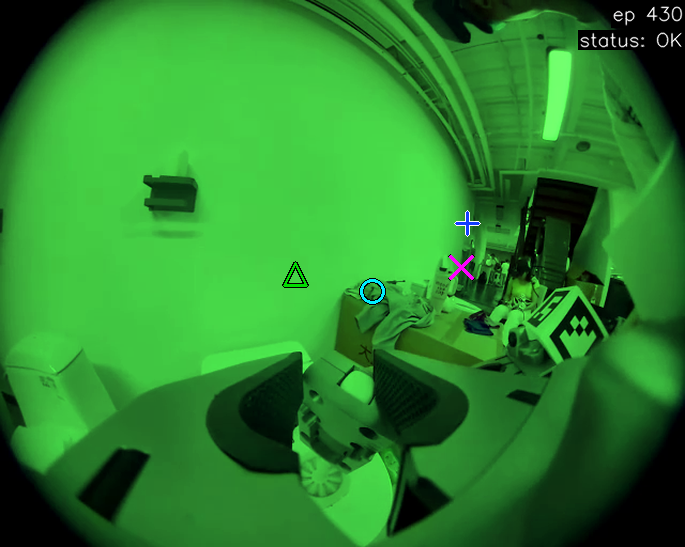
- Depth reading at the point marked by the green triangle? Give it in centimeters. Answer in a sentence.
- Relative to the camera, the point marked by the green triangle sits at a depth of 71 cm.
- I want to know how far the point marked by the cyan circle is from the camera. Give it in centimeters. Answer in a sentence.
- The point marked by the cyan circle sits 84 cm from the camera.
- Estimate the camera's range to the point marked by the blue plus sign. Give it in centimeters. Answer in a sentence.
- The point marked by the blue plus sign is at a depth of 255 cm.
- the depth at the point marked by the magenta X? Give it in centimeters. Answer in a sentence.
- Seen from the camera, the point marked by the magenta X lies at a depth of 265 cm.
